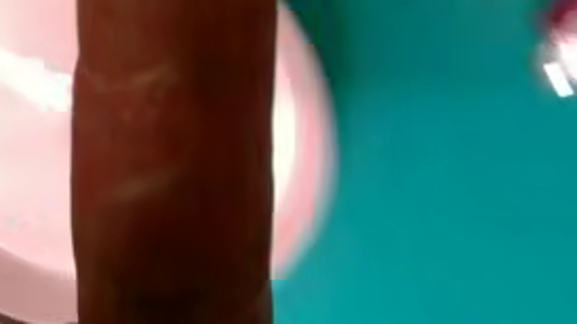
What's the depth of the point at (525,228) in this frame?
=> Its depth is about 25.9 cm.
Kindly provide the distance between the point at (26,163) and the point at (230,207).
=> roughly 21.2 cm
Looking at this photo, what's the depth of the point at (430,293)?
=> Estimated at 27.7 cm.
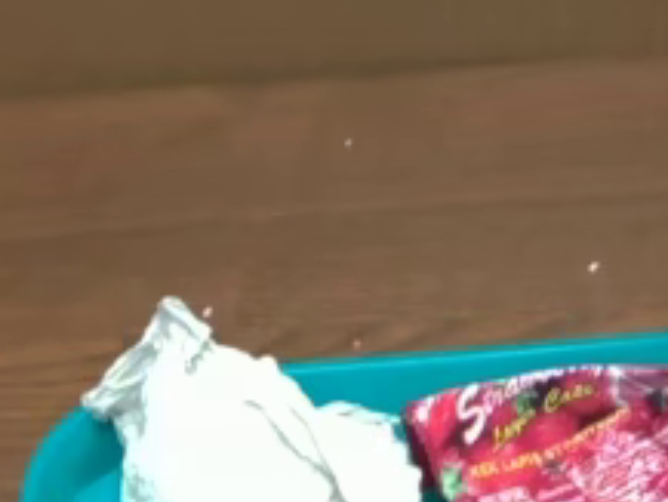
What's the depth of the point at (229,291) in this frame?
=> Its depth is about 42.6 cm.
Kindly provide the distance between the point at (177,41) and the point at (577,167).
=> roughly 25.2 cm
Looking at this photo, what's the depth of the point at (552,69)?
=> Estimated at 60.5 cm.
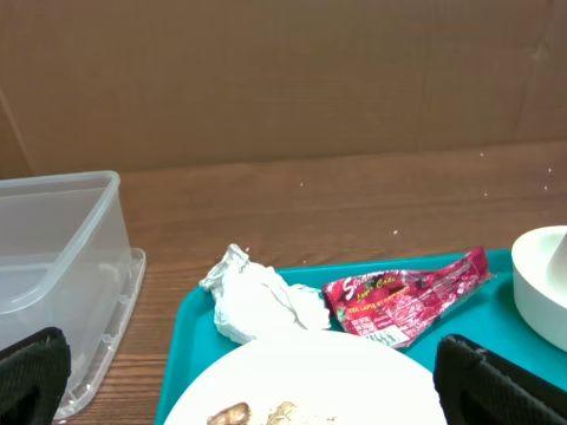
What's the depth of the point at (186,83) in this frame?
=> Its depth is about 55.9 cm.
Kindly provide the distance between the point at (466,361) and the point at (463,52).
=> roughly 56.0 cm
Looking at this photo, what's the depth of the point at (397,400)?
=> Estimated at 24.1 cm.
